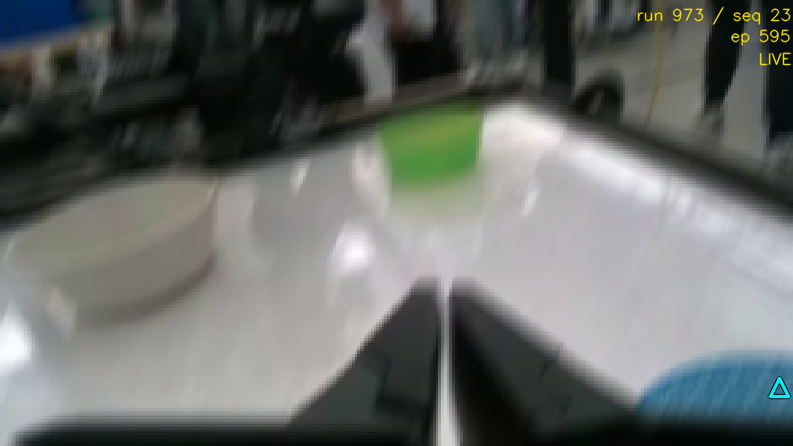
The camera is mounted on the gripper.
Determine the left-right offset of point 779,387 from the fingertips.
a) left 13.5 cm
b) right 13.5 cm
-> b) right 13.5 cm
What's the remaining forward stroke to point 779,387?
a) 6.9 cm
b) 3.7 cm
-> a) 6.9 cm
